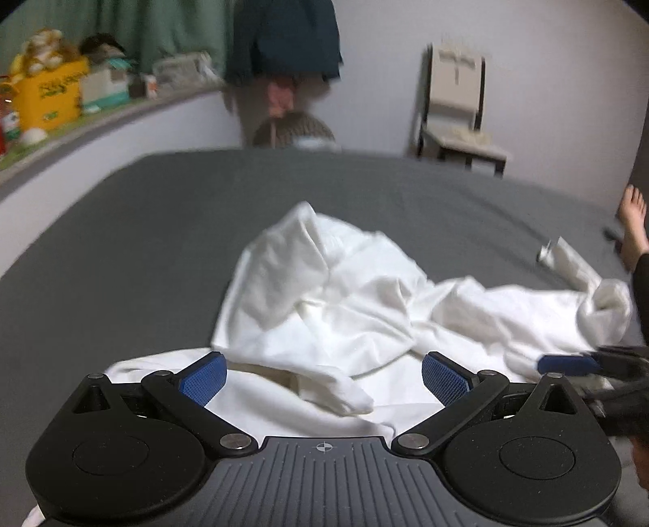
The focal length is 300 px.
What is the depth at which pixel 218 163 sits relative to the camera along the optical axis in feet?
1.845

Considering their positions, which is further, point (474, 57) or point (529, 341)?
point (474, 57)

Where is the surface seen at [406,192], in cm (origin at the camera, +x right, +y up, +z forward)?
(13.4, 15.8, 50.2)

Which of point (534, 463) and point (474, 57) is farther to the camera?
point (474, 57)

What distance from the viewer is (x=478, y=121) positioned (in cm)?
150.3

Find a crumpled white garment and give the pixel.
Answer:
(324, 292)

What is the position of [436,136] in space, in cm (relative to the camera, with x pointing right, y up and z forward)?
(49.9, 68.0, 124.4)

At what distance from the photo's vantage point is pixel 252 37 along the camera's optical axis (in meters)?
0.950

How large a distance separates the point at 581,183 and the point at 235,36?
250.8 centimetres

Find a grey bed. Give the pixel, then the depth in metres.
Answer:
(121, 226), 0.373 metres

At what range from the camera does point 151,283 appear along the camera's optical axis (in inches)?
11.47

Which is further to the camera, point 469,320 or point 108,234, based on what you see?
point 108,234

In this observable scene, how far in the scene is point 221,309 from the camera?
0.907 feet

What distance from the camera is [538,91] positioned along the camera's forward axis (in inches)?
53.26

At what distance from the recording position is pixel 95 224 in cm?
37.5

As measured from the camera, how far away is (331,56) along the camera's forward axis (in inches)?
44.34

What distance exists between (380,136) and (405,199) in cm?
136.1

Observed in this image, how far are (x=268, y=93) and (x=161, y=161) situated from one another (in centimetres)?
84.7

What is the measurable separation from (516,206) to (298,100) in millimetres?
1414
